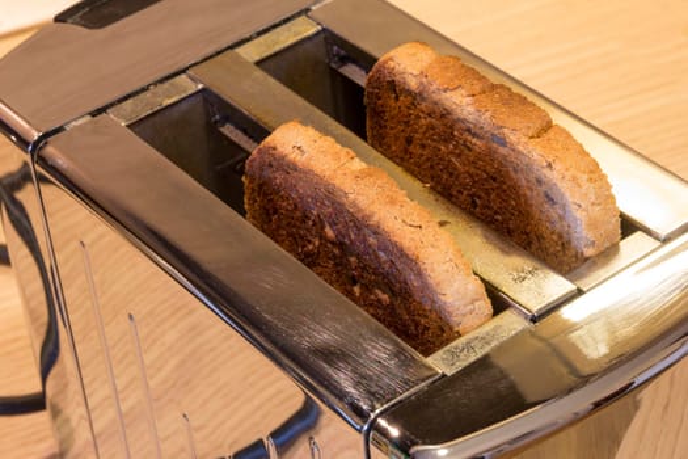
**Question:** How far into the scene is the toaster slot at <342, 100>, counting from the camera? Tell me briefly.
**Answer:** About 70.1 cm.

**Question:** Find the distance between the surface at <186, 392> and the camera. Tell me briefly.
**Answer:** About 64.5 cm.

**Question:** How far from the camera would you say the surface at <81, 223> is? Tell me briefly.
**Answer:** That's 65.4 cm.

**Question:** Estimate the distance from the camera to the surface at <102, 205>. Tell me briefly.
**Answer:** Around 63.8 cm.

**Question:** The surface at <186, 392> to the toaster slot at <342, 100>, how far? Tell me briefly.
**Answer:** Roughly 11.7 cm in a straight line.

